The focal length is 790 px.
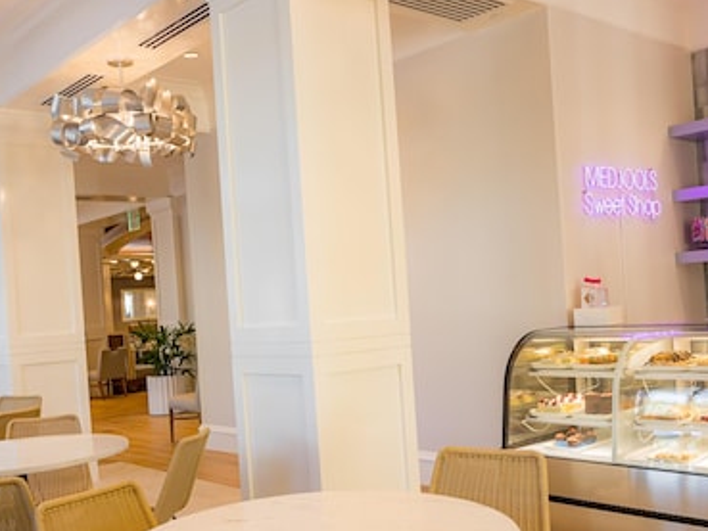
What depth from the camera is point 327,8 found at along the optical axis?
3682 mm

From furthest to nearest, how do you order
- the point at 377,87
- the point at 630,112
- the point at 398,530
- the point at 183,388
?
the point at 183,388, the point at 630,112, the point at 377,87, the point at 398,530

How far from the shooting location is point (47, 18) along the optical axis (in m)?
5.52

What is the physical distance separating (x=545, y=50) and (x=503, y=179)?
32.9 inches

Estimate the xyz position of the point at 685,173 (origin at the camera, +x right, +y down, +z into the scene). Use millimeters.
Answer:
(2550, -701, 6193)

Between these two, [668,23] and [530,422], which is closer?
[530,422]

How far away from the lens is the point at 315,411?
341cm

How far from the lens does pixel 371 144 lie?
3.80 m

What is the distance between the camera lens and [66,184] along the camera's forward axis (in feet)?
22.2

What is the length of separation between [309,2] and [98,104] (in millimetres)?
1513

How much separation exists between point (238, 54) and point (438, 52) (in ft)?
7.44

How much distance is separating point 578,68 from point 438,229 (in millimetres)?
1401

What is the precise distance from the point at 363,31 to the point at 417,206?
214cm

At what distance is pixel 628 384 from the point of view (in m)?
4.07

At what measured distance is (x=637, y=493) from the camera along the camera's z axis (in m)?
3.93

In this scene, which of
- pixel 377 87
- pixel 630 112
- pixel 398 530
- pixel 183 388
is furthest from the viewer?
pixel 183 388

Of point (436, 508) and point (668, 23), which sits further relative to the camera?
point (668, 23)

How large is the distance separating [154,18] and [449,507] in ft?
11.8

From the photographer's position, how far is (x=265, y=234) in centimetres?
366

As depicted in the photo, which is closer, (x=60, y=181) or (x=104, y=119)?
(x=104, y=119)

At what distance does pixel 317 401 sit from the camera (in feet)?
11.2

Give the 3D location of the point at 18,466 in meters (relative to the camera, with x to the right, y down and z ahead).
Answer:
(-1.42, 0.85, 3.26)

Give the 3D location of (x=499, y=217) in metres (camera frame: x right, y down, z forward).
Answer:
(0.97, -0.31, 5.32)
